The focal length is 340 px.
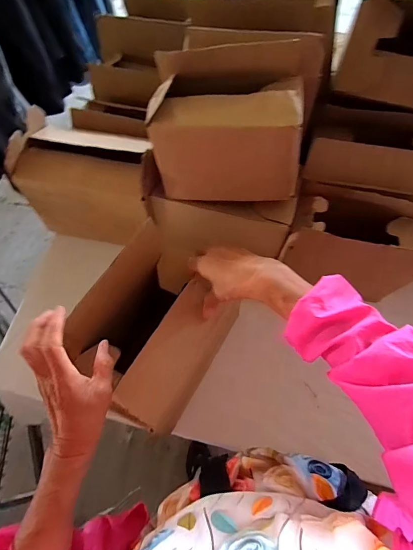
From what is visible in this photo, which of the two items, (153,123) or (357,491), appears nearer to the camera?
(357,491)

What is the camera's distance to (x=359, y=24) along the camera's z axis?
0.50 meters

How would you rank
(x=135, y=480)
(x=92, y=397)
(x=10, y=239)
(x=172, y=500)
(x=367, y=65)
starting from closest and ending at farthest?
1. (x=92, y=397)
2. (x=172, y=500)
3. (x=367, y=65)
4. (x=135, y=480)
5. (x=10, y=239)

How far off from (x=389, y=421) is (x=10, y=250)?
175.0 cm

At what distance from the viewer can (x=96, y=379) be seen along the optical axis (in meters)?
0.37

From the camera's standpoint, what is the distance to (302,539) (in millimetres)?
247

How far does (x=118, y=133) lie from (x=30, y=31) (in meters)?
0.68

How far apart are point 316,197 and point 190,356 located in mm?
325

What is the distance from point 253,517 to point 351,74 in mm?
600

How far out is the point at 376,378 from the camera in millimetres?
281

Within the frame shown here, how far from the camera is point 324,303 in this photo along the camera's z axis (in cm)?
32.5

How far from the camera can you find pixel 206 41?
0.43 m

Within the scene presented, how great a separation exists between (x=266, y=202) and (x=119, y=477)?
112.4 cm

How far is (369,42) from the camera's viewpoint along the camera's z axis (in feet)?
1.62

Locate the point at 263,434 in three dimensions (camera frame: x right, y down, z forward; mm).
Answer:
(97, 269, 605)

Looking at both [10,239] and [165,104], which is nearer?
[165,104]

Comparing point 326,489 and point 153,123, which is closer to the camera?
point 326,489

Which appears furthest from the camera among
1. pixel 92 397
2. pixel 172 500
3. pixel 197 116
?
pixel 197 116

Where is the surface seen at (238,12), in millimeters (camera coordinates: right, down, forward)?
(50, -412, 507)

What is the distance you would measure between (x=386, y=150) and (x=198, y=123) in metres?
0.32

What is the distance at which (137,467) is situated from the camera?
1238mm

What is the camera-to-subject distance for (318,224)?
53.6 cm

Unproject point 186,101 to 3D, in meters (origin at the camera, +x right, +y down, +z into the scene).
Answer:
(-0.027, -0.232, 0.439)
